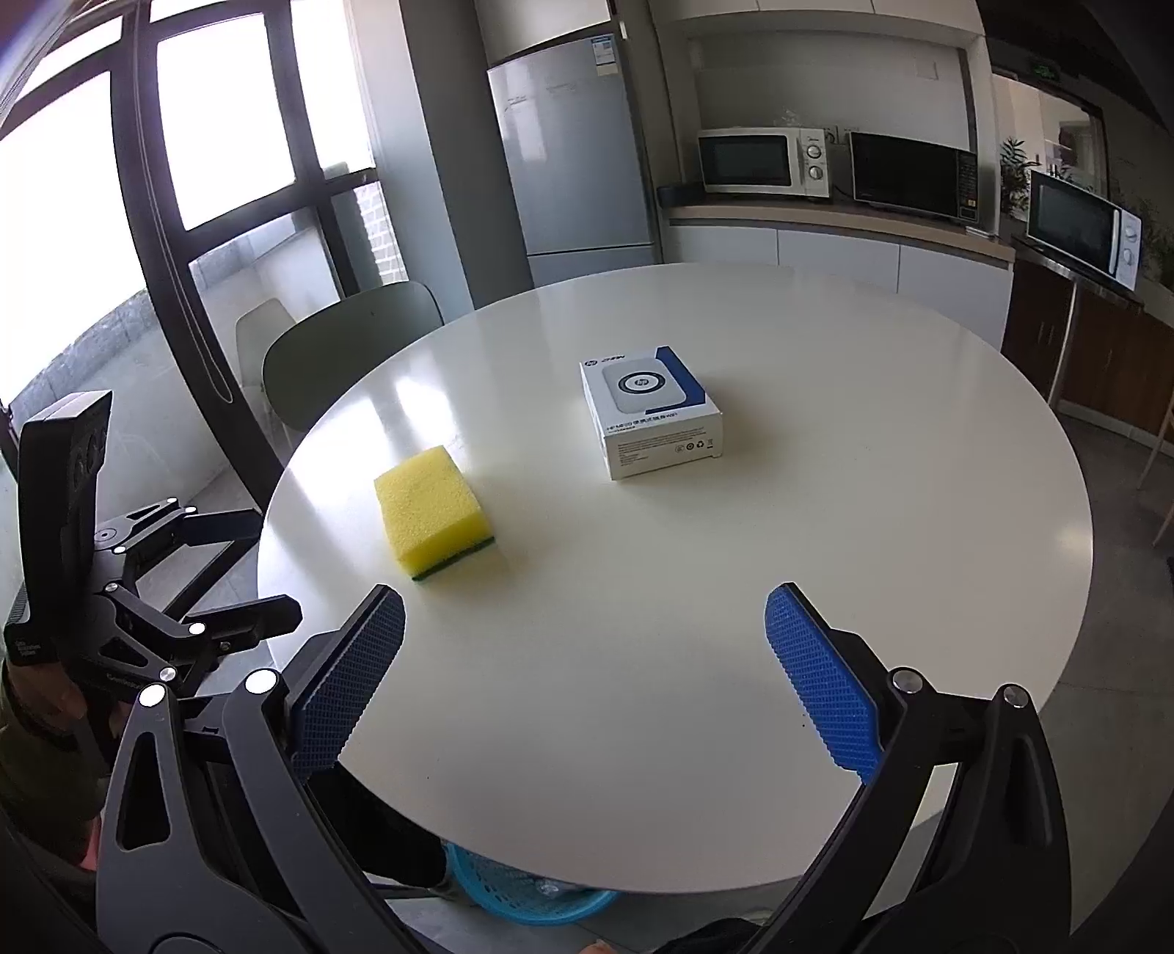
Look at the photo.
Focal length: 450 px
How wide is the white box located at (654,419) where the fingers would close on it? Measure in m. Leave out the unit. 0.076
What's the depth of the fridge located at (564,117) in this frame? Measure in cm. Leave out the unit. 115.6
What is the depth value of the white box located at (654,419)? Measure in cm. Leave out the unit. 26.9
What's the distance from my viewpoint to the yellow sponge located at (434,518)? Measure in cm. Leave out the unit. 24.3
